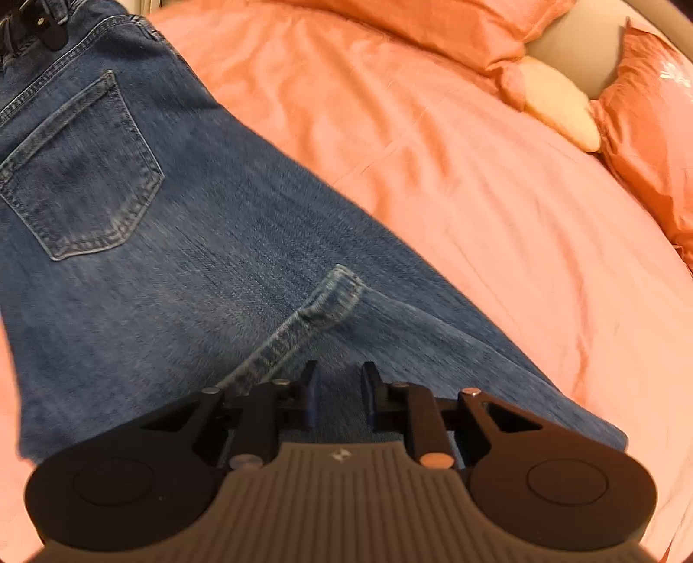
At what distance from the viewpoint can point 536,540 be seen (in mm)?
33

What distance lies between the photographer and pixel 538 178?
1.129 feet

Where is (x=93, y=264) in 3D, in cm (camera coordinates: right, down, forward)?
(-19.2, -2.4, 19.0)

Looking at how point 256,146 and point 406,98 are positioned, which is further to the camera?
point 406,98

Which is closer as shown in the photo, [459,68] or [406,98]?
[406,98]

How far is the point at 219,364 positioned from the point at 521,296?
0.245 metres

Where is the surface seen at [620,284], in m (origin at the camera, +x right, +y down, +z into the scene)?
(0.347, -0.014, 0.294)

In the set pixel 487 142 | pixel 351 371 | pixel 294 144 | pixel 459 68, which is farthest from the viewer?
pixel 459 68

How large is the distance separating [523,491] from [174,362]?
0.189 meters

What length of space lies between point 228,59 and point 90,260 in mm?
390

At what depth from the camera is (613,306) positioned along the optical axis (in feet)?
0.898

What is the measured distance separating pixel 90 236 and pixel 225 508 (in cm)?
25.7

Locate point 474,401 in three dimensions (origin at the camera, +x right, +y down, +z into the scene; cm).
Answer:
(3.8, 3.1, 8.5)

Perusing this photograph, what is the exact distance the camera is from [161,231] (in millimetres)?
209

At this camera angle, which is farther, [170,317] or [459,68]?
[459,68]

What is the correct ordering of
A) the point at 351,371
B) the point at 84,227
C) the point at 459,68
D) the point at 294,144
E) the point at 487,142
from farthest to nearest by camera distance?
the point at 459,68, the point at 487,142, the point at 294,144, the point at 84,227, the point at 351,371

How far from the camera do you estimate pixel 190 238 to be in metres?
0.210

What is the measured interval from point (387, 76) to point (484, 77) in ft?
0.792

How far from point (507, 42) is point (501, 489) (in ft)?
2.395

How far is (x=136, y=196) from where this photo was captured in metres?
0.219

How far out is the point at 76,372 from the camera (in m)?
0.156

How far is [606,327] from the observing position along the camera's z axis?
257 millimetres

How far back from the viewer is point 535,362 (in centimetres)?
22.6
